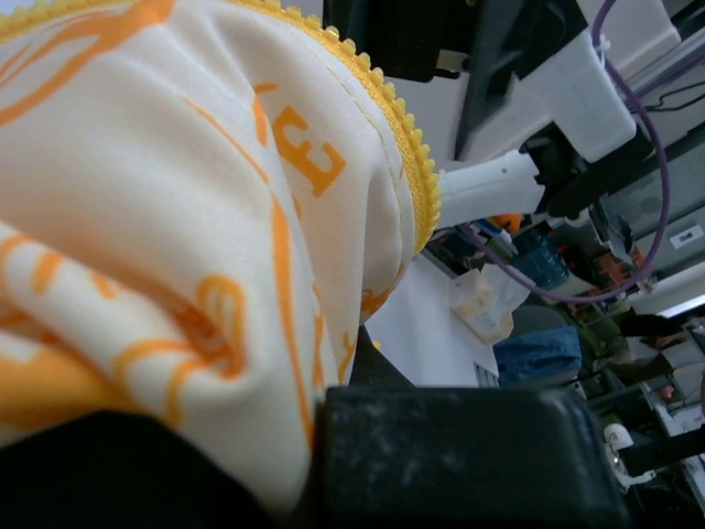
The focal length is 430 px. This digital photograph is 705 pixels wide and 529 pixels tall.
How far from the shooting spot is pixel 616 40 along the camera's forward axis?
2.065 ft

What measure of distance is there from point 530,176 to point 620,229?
1.318 feet

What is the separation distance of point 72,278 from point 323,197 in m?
0.038

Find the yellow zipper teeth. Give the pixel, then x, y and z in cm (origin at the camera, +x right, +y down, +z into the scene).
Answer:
(410,153), at (1.1, -2.3, 9.0)

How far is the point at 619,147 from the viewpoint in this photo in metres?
0.442

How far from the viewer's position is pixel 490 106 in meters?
0.194

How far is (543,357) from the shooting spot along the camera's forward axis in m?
1.518

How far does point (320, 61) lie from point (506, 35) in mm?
157

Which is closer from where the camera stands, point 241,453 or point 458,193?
point 241,453

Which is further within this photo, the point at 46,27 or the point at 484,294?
the point at 484,294

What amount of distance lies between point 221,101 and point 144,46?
0.043 feet

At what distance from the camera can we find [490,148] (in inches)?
30.44

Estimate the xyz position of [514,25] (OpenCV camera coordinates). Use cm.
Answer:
(7.4, -11.1, 19.9)

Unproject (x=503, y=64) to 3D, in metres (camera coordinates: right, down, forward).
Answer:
(0.069, -0.093, 0.199)

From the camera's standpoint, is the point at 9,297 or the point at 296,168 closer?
the point at 9,297

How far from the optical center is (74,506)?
29 mm

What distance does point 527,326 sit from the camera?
62.71 inches

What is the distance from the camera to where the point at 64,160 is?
0.053m
